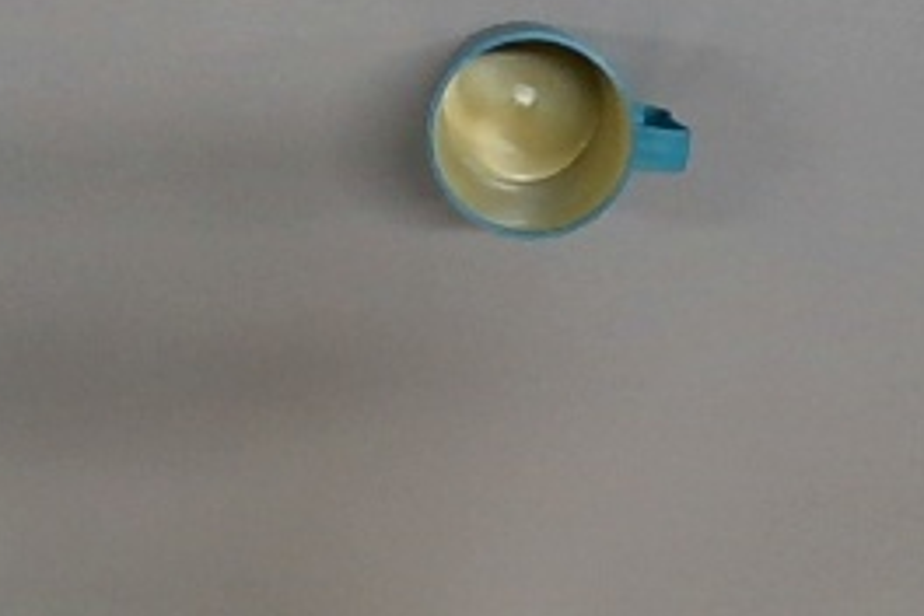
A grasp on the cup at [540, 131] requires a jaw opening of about 0.09 meters.
